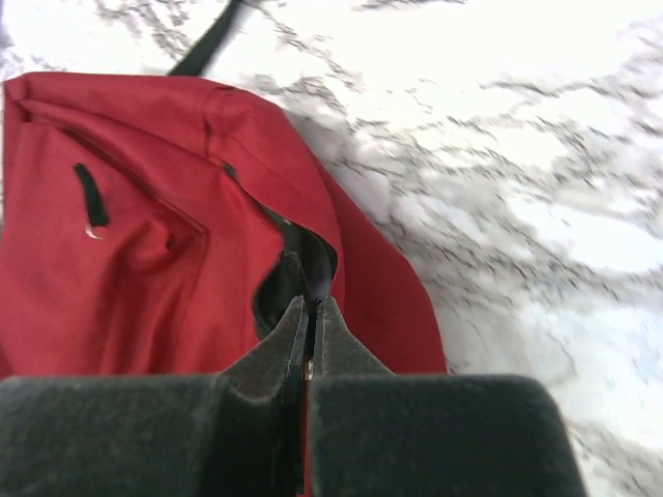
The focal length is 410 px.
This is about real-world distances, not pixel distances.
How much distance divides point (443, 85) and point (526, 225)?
8.9cm

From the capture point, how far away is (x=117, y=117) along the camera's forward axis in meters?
0.27

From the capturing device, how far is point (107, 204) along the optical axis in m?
0.25

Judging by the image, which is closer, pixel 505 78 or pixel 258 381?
pixel 258 381

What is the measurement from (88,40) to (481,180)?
0.41 m

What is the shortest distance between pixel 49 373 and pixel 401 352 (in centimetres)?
22.7

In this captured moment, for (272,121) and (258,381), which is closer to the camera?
(258,381)

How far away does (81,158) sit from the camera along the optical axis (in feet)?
0.87

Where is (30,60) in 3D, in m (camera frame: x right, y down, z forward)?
(-0.347, -0.218, 0.457)

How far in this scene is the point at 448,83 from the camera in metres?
0.22

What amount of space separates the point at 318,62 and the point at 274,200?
0.379 ft

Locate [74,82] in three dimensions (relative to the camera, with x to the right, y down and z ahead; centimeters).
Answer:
(-17.7, -11.5, 27.2)

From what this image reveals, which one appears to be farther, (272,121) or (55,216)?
(55,216)

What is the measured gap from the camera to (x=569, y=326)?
0.20m

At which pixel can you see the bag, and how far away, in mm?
[155,269], 254 mm

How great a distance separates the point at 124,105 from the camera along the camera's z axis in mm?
257

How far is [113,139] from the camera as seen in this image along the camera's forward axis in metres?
0.26

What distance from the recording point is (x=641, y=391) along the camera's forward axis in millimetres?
189
